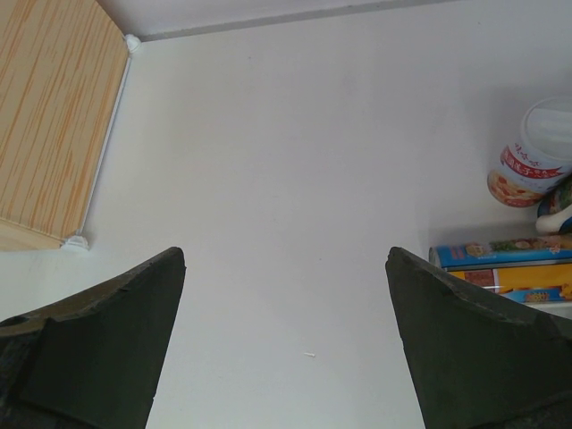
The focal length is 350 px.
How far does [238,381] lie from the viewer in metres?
0.412

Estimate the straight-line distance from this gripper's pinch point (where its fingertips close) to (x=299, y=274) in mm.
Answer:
297

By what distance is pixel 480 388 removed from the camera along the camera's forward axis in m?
0.079

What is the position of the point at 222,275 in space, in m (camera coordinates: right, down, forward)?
(-0.087, 0.081, 0.463)

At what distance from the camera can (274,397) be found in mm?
398

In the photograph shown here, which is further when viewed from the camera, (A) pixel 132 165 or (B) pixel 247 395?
(A) pixel 132 165

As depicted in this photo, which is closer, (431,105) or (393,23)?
(431,105)

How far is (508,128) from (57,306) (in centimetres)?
51.0

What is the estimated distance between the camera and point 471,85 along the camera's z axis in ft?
1.560

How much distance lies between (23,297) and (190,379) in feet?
1.014

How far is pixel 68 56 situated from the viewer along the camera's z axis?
1.723 feet

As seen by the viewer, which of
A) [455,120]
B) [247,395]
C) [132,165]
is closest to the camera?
[247,395]

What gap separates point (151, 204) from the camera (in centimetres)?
52.9

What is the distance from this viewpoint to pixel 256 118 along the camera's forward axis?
54.0 cm

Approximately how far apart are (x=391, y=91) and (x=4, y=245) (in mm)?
606

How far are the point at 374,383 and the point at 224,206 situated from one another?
0.294 meters

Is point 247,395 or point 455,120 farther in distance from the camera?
point 455,120

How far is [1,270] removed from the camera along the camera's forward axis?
0.553 metres

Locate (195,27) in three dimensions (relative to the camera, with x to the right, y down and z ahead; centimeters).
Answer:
(-17.5, -35.0, 64.8)

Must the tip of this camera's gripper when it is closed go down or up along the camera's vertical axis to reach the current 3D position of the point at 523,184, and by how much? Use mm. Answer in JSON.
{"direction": "up", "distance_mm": 48}

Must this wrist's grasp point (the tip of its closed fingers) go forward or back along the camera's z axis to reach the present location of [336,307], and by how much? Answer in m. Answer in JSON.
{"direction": "forward", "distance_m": 0.267}

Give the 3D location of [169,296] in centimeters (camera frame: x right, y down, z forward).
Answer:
(-4.4, 3.0, 12.9)

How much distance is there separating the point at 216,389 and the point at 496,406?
401 millimetres

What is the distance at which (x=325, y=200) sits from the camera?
1.531ft

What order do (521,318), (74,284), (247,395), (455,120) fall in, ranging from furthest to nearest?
(74,284)
(455,120)
(247,395)
(521,318)

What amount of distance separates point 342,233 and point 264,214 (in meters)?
0.109

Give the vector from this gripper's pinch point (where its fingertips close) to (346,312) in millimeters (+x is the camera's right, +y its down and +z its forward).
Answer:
(70, 99, 262)
